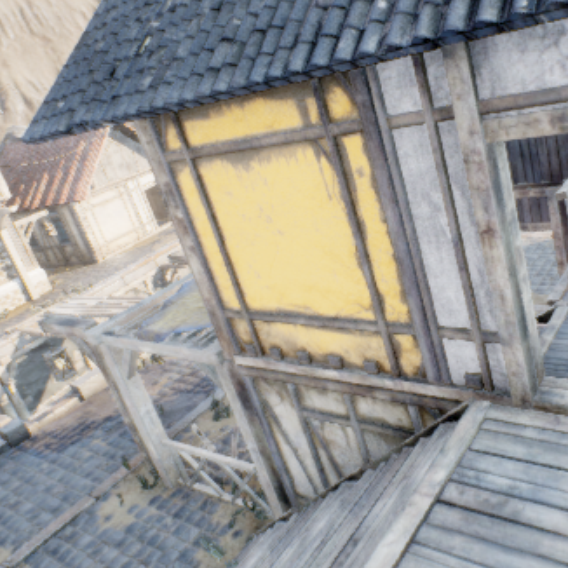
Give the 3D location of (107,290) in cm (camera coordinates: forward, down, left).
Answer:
(2307, 11, 644)

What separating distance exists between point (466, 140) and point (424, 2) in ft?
3.20

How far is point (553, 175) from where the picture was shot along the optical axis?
342 inches

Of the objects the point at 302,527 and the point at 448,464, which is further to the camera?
the point at 302,527

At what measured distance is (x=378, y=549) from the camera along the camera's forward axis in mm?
3515

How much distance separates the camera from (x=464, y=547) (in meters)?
3.32

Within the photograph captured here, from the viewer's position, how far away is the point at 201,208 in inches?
231

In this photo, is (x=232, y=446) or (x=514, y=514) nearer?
(x=514, y=514)

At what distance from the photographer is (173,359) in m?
14.9

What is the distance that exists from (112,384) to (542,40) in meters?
8.66

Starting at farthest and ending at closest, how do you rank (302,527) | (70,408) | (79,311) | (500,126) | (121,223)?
(121,223) → (79,311) → (70,408) → (302,527) → (500,126)

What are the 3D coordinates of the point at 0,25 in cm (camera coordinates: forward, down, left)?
(7444, -3225, 3388)

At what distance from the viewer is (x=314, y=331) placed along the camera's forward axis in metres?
5.60

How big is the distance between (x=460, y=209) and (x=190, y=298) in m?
5.68

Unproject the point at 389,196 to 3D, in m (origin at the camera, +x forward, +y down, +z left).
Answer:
(4.18, -0.68, -0.83)

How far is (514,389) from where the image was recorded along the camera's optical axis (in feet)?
13.8

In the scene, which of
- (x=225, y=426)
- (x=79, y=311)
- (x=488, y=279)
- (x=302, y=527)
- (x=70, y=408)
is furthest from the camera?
(x=79, y=311)

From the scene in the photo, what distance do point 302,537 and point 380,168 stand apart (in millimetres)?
3658

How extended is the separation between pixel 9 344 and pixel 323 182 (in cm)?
1813

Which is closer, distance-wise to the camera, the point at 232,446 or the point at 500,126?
the point at 500,126

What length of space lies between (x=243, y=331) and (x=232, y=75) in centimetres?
311

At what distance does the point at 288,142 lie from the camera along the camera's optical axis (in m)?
4.62

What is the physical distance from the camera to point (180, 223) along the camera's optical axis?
624 centimetres
